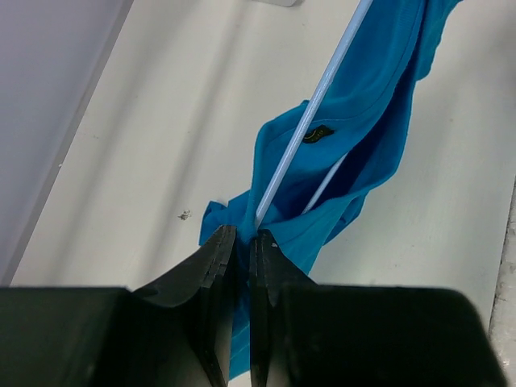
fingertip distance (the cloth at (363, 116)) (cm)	9.4
